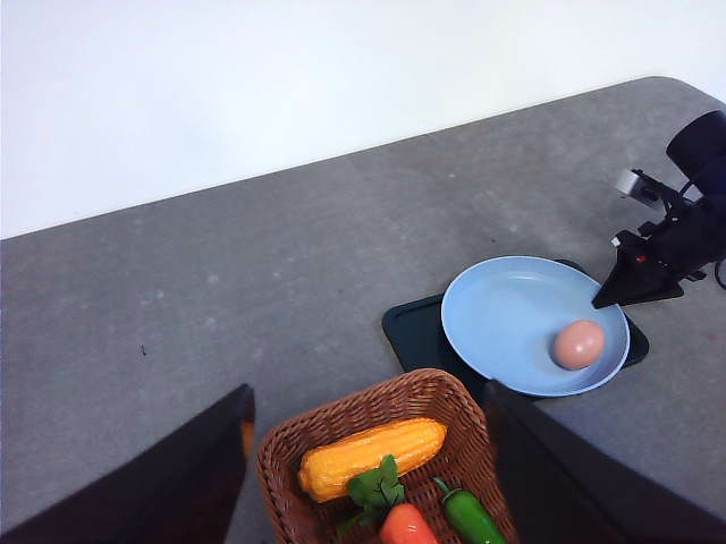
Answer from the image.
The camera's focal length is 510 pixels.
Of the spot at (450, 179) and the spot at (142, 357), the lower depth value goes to the spot at (142, 357).
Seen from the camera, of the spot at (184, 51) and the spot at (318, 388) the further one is the spot at (184, 51).
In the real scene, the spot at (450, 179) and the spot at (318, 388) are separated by 43.3 cm, point to point.
